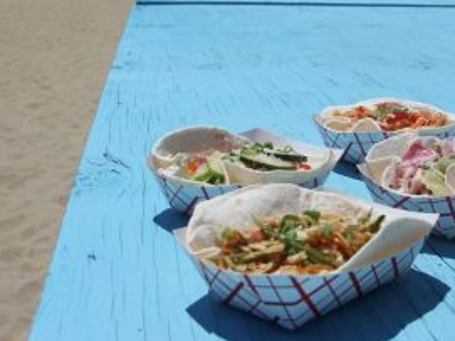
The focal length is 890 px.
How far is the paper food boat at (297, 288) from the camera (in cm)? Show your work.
Endpoints: (177, 230), (396, 278)
Actual size ≈ 30.5 cm
Size in the image = √((396 - 177)² + (278 - 230)²) = 224 px
Distance = focal length · actual size / size in the image = 890 · 30.5 / 224 = 121.2 cm
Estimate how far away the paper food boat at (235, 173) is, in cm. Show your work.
Endpoints: (159, 186), (341, 150)
Actual size ≈ 33.6 cm
Size in the image = √((341 - 159)² + (186 - 150)²) = 186 px
Distance = focal length · actual size / size in the image = 890 · 33.6 / 186 = 160.8 cm
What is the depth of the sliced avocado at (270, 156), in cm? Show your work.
Endpoints: (235, 156), (305, 157)
Actual size ≈ 12.3 cm
Size in the image = √((305 - 235)² + (157 - 156)²) = 70 px
Distance = focal length · actual size / size in the image = 890 · 12.3 / 70 = 156.4 cm
